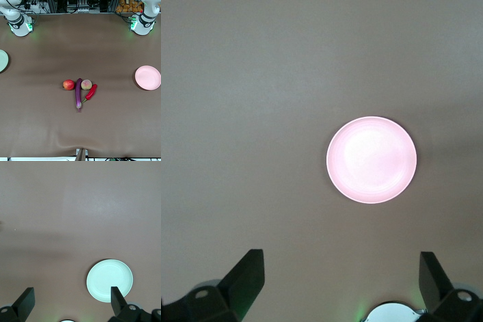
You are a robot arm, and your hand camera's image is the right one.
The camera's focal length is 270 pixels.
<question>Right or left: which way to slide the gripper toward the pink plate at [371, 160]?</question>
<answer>right</answer>
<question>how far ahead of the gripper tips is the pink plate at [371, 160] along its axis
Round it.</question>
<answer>45 cm</answer>
